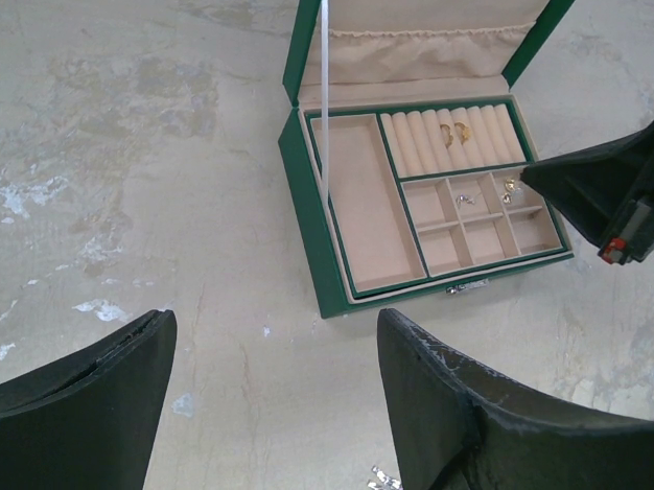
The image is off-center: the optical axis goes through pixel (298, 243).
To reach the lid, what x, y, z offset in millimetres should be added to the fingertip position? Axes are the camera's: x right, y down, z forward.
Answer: (100, -192, 212)
